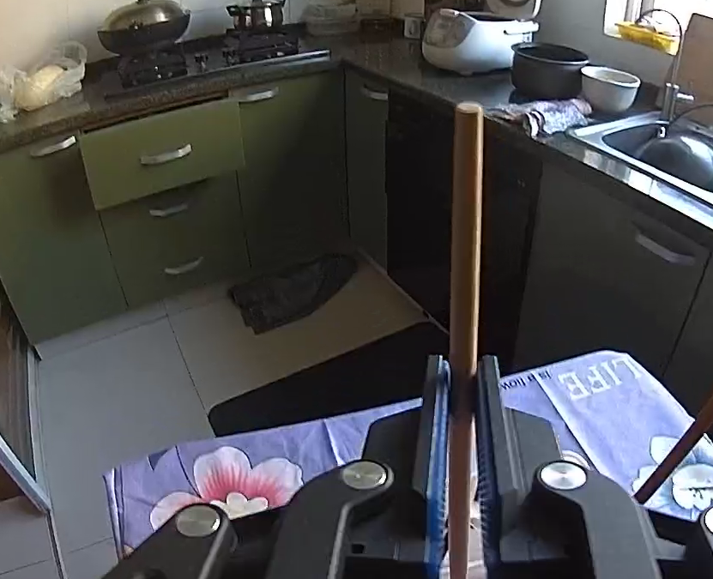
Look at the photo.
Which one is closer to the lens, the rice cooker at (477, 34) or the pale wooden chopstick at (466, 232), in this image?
the pale wooden chopstick
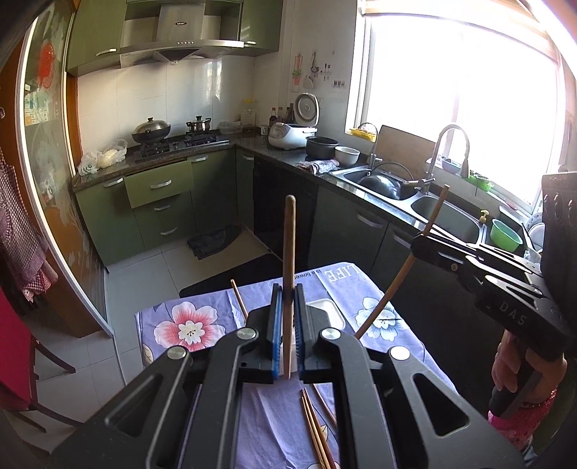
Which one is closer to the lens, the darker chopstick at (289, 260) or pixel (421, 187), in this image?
the darker chopstick at (289, 260)
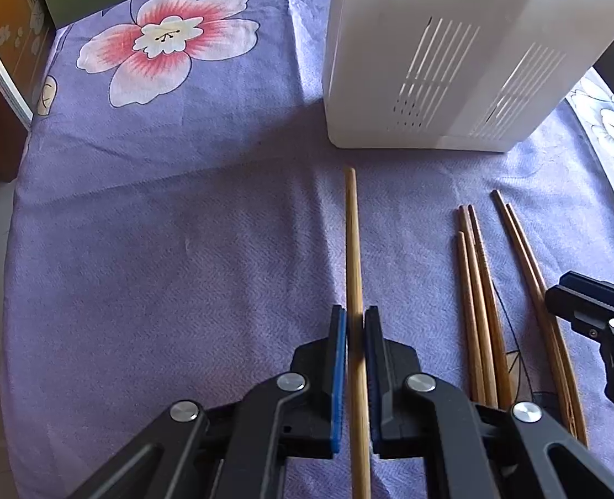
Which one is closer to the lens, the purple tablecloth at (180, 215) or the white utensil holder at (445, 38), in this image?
the white utensil holder
